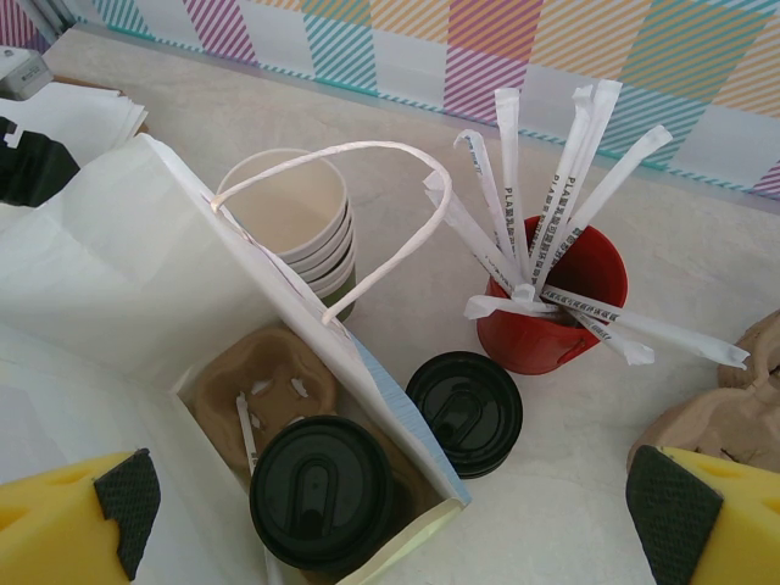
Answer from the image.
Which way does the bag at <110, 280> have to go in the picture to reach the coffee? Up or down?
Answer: down
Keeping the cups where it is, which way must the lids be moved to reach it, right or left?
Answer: left
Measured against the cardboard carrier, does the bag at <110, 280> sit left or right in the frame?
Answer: left
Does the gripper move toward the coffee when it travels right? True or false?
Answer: False.
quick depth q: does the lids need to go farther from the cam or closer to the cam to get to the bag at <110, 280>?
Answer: closer
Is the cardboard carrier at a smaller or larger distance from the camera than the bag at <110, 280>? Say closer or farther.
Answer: farther
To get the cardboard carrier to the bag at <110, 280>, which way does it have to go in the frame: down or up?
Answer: up
